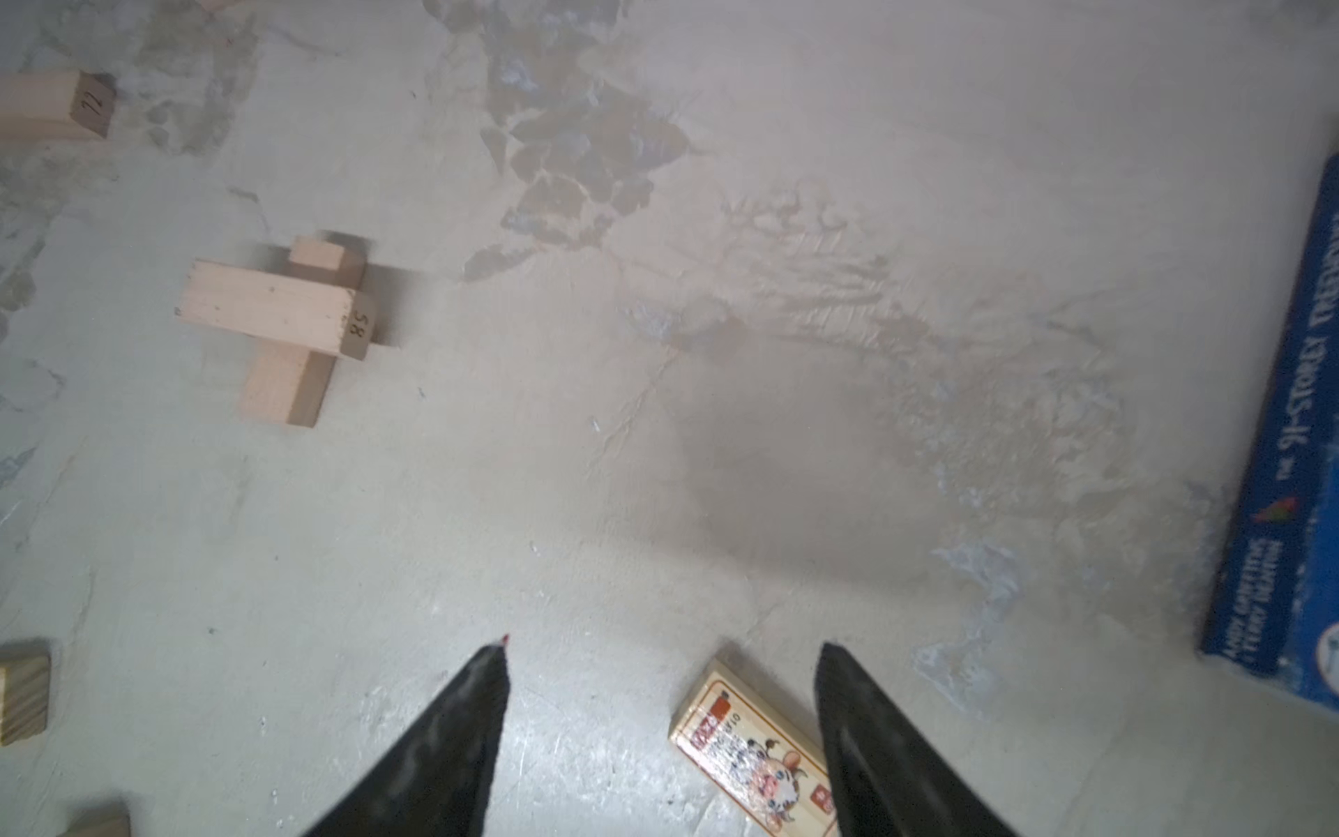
Does the plain wood block at <286, 309> fit in 6 centimetres of space side to side? Return a boolean. True
how long the plain wood block at <286, 309> is in cm? A rough figure will do. Say it as you would aloud. Eight centimetres
At what distance from the camera does the plain wood block at <286, 309> appear in cm? A rough figure will do. Say it as you would aloud. Nineteen centimetres
